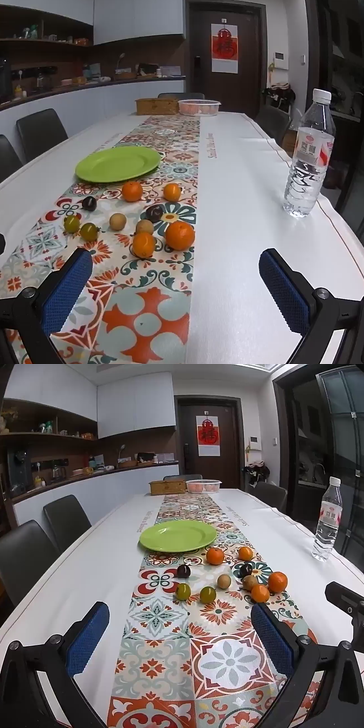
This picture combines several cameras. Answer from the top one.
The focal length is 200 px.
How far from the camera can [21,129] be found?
35.08 inches

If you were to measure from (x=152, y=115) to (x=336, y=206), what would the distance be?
5.048ft

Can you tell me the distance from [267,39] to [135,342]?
8.978 ft

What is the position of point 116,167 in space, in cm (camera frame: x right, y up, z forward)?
(-16.7, 3.8, 49.9)

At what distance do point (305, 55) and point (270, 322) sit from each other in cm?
226.3

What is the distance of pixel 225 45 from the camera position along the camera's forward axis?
82.36 inches

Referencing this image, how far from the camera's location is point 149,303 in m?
0.194

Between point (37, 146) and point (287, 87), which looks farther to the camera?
point (287, 87)

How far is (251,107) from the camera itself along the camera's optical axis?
2.419 metres

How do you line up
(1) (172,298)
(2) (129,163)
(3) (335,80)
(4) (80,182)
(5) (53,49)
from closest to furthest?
(1) (172,298) → (4) (80,182) → (2) (129,163) → (5) (53,49) → (3) (335,80)

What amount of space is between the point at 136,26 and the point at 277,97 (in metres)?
1.693

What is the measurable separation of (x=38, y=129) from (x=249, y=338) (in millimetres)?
1389

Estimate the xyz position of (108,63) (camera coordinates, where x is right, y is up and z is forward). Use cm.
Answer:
(-89.5, 149.0, 210.1)

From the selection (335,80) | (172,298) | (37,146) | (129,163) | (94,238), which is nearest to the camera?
(172,298)

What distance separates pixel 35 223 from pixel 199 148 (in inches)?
19.40

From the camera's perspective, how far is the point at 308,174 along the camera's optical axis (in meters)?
0.283

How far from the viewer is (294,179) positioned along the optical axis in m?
0.306

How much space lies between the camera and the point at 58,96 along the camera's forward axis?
4.172 ft

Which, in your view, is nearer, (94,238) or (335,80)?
(94,238)

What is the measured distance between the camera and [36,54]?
126.3cm

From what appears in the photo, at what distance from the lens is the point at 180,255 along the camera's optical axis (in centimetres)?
26.0

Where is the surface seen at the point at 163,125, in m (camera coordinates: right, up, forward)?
(-0.087, 0.264, 0.925)

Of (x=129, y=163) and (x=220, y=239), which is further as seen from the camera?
(x=129, y=163)
